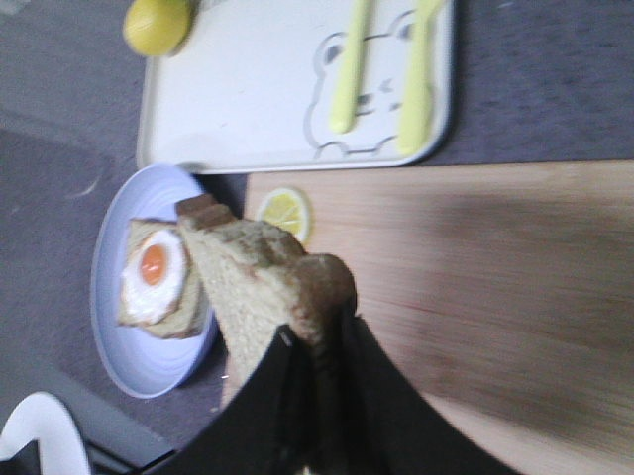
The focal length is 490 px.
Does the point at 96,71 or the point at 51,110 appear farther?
the point at 51,110

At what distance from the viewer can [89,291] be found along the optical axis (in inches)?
23.77

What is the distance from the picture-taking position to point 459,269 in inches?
10.62

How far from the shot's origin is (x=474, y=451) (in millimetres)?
65

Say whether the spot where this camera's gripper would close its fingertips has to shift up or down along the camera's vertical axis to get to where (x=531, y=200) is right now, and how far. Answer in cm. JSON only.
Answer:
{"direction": "up", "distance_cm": 4.5}

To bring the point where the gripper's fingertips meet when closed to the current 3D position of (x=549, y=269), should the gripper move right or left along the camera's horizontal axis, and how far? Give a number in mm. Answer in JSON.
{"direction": "right", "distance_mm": 111}

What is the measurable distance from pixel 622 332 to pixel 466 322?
72 mm

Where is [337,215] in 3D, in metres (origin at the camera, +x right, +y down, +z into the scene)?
(0.016, -0.007, 0.335)

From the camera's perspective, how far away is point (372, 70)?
0.350m

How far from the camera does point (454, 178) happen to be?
27.9 cm

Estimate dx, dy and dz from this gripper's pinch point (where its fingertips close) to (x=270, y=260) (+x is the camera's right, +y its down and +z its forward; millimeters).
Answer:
(-14, -23, 4)

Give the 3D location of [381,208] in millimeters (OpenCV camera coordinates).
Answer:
(43, -11, 310)

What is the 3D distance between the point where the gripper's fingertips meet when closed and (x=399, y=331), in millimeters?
182

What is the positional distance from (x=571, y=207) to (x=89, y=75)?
2.208ft

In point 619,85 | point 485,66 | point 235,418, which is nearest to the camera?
point 235,418

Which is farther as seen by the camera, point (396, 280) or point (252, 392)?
point (396, 280)

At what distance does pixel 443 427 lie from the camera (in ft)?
0.235

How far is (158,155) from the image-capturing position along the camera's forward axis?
53.7 centimetres

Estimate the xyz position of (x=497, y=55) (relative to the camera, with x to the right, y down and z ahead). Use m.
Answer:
(0.109, -0.101, 0.291)

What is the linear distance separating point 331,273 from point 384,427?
0.145ft

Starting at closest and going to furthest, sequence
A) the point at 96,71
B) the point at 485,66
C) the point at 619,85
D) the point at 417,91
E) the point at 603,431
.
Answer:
the point at 603,431
the point at 619,85
the point at 485,66
the point at 417,91
the point at 96,71

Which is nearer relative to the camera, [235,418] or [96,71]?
[235,418]

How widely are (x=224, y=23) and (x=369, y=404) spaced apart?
477 millimetres

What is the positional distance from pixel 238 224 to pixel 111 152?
21.02 inches

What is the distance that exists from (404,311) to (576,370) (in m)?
0.093

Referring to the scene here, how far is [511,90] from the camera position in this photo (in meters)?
0.282

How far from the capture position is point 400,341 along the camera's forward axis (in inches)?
11.35
